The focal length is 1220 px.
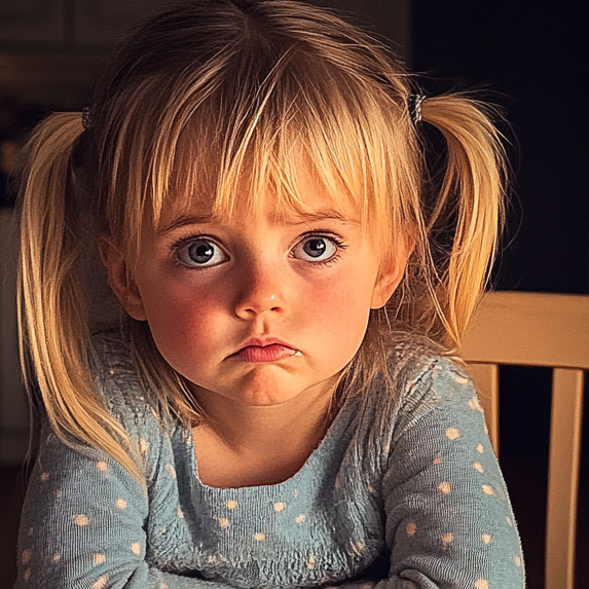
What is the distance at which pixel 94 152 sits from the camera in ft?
2.61

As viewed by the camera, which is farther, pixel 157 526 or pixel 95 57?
pixel 95 57

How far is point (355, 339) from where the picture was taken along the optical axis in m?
0.75

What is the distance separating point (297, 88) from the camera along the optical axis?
0.74 m

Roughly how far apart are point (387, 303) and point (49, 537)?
334 mm

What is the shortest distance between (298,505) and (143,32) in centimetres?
33

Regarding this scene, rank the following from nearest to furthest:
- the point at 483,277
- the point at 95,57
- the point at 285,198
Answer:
the point at 285,198, the point at 483,277, the point at 95,57

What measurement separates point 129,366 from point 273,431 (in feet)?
0.37

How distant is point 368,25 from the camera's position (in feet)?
2.94

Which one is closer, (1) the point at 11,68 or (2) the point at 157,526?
(2) the point at 157,526

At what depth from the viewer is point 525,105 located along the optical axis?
15.5 feet

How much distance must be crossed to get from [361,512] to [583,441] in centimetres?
365

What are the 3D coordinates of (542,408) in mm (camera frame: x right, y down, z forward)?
(942, 434, 4658)

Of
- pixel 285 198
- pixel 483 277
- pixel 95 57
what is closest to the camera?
pixel 285 198

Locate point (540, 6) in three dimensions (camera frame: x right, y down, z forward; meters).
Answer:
(0.93, -1.09, 4.70)

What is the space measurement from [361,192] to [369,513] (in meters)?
0.23

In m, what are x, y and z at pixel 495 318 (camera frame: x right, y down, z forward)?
(0.17, 0.02, 1.02)

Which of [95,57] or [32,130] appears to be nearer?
[32,130]

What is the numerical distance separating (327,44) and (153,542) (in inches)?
13.9

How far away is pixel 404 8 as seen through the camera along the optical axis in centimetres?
450

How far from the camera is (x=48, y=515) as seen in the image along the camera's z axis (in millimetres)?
747

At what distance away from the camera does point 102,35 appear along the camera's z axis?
4.34m

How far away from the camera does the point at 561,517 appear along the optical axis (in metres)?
1.02
